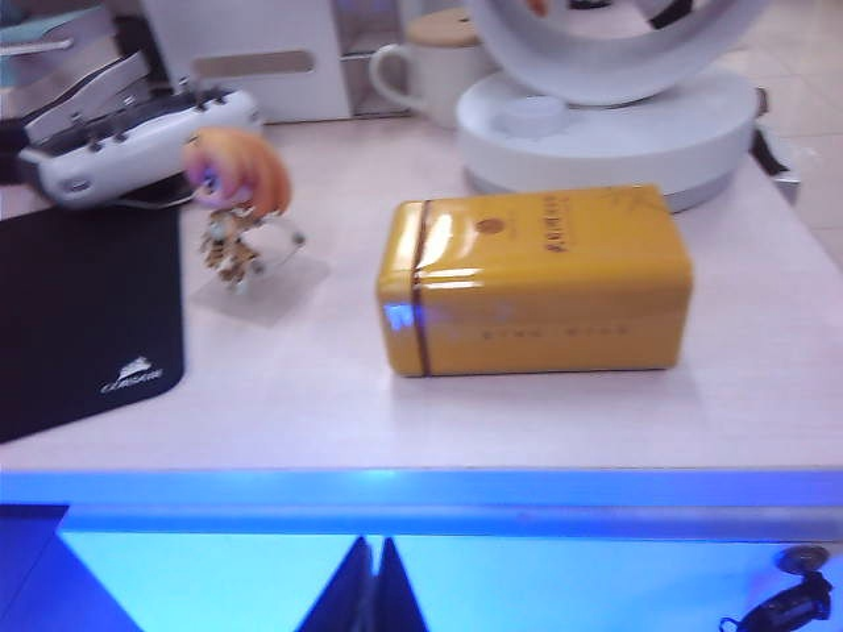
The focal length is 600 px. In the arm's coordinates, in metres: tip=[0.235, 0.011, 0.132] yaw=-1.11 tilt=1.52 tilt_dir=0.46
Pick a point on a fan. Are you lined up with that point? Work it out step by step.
Fan: at (606, 125)
Where the gripper would land if lowered vertically: below the image
Error right in the image: about 0.111 m
Error up in the image: about 0.330 m
Image right, in the arm's axes = (cos(yaw), sin(yaw)) = (cos(-1.11), sin(-1.11)) = (0.445, -0.896)
Image up, in the arm's axes = (-sin(yaw), cos(yaw)) = (0.896, 0.445)
Move = error right * image right + error up * image up = 0.111 * (0.445, -0.896) + 0.330 * (0.896, 0.445) = (0.345, 0.047) m
New position = tip + move = (0.235, 0.011) + (0.345, 0.047) = (0.580, 0.058) m
Length of the move = sqrt(0.345^2 + 0.047^2) = 0.348 m
Lined up (within 0.02 m)? 0.348 >= 0.02, so no
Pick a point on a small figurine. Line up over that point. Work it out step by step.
Small figurine: at (235, 198)
Where the gripper would land if lowered vertically: below the image
Error right in the image: about -0.104 m
Error up in the image: about 0.239 m
Image right, in the arm's axes = (cos(yaw), sin(yaw)) = (cos(-1.11), sin(-1.11)) = (0.445, -0.896)
Image up, in the arm's axes = (-sin(yaw), cos(yaw)) = (0.896, 0.445)
Move = error right * image right + error up * image up = -0.104 * (0.445, -0.896) + 0.239 * (0.896, 0.445) = (0.168, 0.200) m
New position = tip + move = (0.235, 0.011) + (0.168, 0.200) = (0.403, 0.211) m
Length of the move = sqrt(0.168^2 + 0.200^2) = 0.261 m
Already lined up (within 0.02 m)? 0.261 >= 0.02, so no
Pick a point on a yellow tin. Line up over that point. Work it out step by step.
Yellow tin: at (534, 279)
Where the gripper would land if lowered vertically: below the image
Error right in the image: about 0.044 m
Error up in the image: about 0.159 m
Image right, in the arm's axes = (cos(yaw), sin(yaw)) = (cos(-1.11), sin(-1.11)) = (0.445, -0.896)
Image up, in the arm's axes = (-sin(yaw), cos(yaw)) = (0.896, 0.445)
Move = error right * image right + error up * image up = 0.044 * (0.445, -0.896) + 0.159 * (0.896, 0.445) = (0.162, 0.031) m
New position = tip + move = (0.235, 0.011) + (0.162, 0.031) = (0.397, 0.042) m
Length of the move = sqrt(0.162^2 + 0.031^2) = 0.165 m
Already lined up (within 0.02 m)? 0.165 >= 0.02, so no
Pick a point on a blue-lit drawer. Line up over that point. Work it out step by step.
Blue-lit drawer: at (527, 568)
Where the gripper would land if lowered vertically: below the image
Error right in the image: about 0.032 m
Error up in the image: about 0.120 m
Image right, in the arm's axes = (cos(yaw), sin(yaw)) = (cos(-1.11), sin(-1.11)) = (0.445, -0.896)
Image up, in the arm's axes = (-sin(yaw), cos(yaw)) = (0.896, 0.445)
Move = error right * image right + error up * image up = 0.032 * (0.445, -0.896) + 0.120 * (0.896, 0.445) = (0.122, 0.025) m
New position = tip + move = (0.235, 0.011) + (0.122, 0.025) = (0.357, 0.036) m
Length of the move = sqrt(0.122^2 + 0.025^2) = 0.125 m
Already lined up (within 0.02 m)? 0.125 >= 0.02, so no
